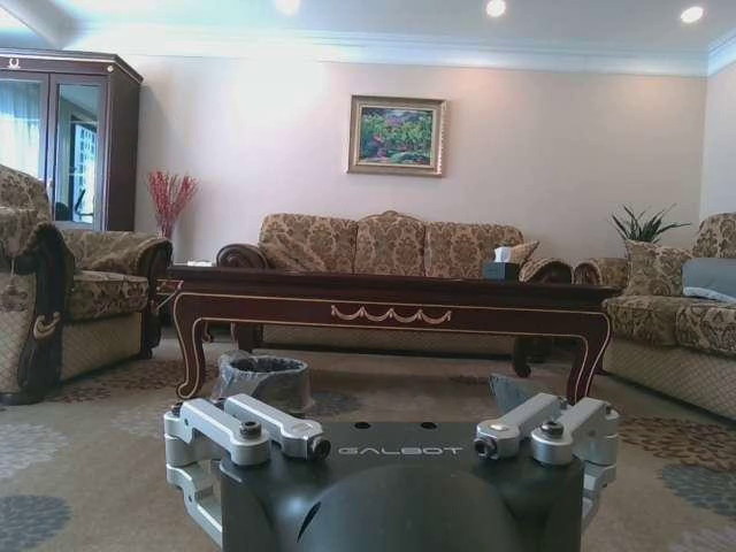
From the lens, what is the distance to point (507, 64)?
3.753 metres

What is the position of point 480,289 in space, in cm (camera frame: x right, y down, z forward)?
(43.9, 3.8, 168.7)

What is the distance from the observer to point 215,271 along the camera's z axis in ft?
5.270

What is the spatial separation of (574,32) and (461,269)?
7.062ft

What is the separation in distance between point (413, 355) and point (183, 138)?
2.644 m

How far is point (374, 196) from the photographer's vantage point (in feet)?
12.377

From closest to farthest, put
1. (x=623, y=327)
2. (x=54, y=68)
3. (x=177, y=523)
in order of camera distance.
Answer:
(x=177, y=523), (x=623, y=327), (x=54, y=68)

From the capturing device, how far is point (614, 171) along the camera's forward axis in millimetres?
3732

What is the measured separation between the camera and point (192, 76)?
3.773m

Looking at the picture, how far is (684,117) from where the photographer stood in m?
3.743

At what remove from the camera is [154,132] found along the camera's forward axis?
3.777 m

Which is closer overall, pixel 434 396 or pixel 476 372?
pixel 434 396

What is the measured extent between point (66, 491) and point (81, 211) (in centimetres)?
310.5

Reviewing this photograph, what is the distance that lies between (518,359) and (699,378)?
811 mm

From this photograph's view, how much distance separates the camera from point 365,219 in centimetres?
357.2

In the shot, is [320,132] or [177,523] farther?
[320,132]

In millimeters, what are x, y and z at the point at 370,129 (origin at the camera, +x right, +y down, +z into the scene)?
(67, -1249, 3754)

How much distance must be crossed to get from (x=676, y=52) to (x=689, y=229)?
149.3cm

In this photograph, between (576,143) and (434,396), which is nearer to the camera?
(434,396)

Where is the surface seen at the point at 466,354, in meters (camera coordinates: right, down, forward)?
(0.657, 0.482, 2.864)

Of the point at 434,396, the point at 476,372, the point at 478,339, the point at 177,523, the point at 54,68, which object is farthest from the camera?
the point at 54,68

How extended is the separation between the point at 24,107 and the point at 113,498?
3663 mm

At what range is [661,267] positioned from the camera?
7.770 ft
